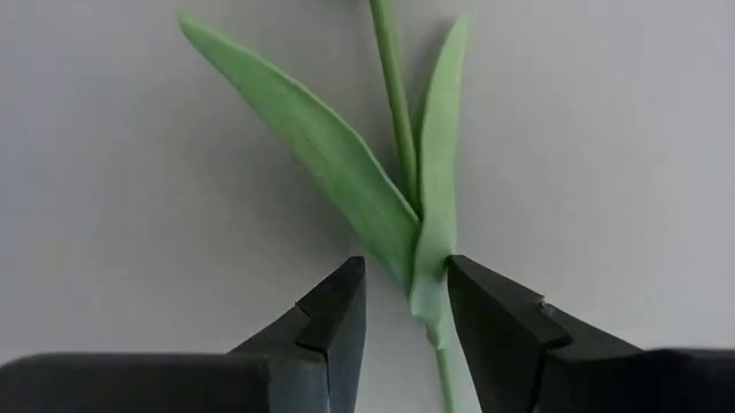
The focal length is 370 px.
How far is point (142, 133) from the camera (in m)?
0.088
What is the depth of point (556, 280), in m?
0.127
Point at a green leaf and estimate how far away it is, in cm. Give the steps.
Pixel: (327, 145)
Edges: (295, 153), (338, 116)
Apparent size = sqrt((338 - 295)**2 + (153 - 116)**2) = 57 px
Real size ~ 1.4 cm
Distance = focal length * real size / apparent size = 370 * 1.4 / 57 = 9.1 cm
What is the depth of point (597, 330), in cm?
6.3
